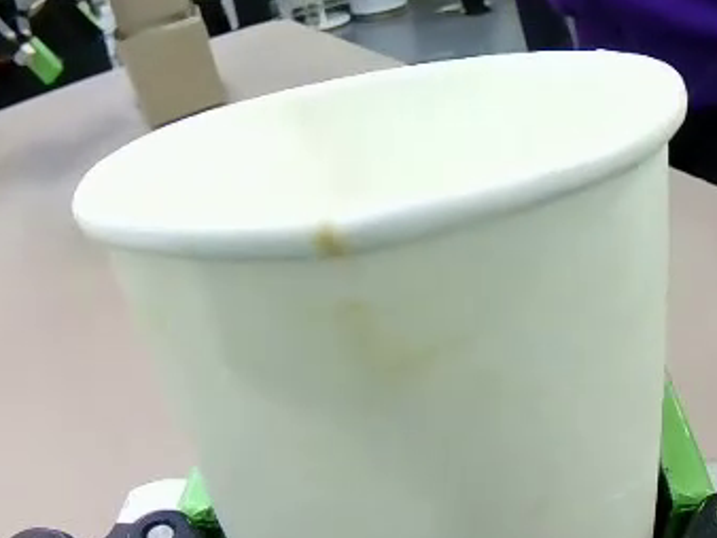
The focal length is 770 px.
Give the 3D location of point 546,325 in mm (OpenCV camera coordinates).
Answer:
(18, 5, 72)

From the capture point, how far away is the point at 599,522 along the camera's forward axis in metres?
0.088

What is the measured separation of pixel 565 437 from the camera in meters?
0.079

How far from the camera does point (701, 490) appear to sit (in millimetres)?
103

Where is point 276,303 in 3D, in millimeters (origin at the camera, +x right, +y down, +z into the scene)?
(-7, 3, 70)

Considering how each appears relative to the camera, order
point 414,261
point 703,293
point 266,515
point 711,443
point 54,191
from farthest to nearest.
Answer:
point 54,191 > point 703,293 > point 711,443 > point 266,515 > point 414,261

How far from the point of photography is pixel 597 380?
78 millimetres

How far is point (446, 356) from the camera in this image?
71mm

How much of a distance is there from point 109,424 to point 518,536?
287 millimetres

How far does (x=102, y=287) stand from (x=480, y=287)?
421mm

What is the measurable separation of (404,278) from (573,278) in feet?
0.055

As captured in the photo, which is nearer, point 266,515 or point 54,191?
point 266,515

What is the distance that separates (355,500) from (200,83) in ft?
2.304

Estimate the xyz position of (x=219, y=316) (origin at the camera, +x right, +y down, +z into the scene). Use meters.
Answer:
(-0.013, 0.005, 0.073)

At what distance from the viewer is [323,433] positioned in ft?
0.251

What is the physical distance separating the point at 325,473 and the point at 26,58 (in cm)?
62.4

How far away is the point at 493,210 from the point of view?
6.5 centimetres

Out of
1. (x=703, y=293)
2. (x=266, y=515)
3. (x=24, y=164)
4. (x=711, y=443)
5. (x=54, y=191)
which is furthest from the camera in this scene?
(x=24, y=164)

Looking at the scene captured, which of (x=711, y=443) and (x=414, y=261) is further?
(x=711, y=443)

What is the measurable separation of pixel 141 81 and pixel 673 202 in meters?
0.517

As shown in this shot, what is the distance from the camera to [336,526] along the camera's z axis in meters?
0.083

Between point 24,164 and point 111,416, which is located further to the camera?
point 24,164

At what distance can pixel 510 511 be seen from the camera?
8.1 cm
